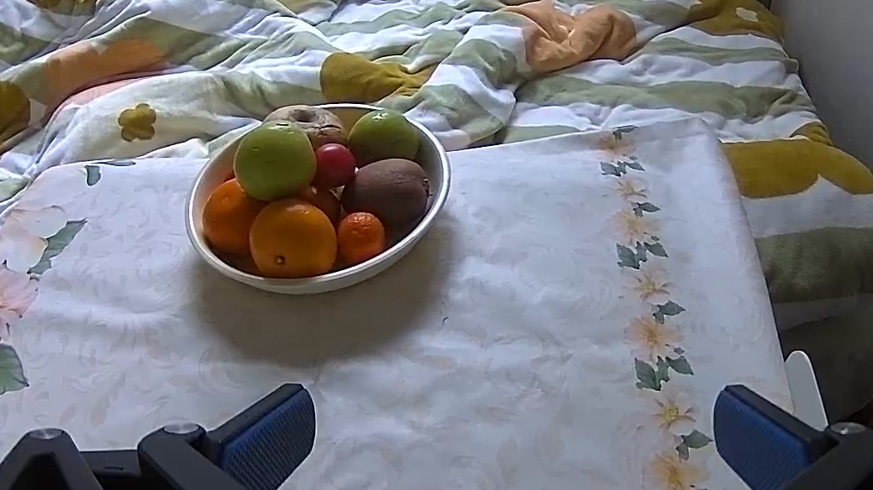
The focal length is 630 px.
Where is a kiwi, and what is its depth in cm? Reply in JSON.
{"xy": [391, 190], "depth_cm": 41.7}
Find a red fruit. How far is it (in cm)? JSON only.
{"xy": [334, 164], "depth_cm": 40.8}
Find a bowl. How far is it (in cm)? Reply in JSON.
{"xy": [433, 159], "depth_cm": 45.6}
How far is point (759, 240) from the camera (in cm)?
61.5
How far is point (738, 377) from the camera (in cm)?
35.7
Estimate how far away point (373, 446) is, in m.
0.33
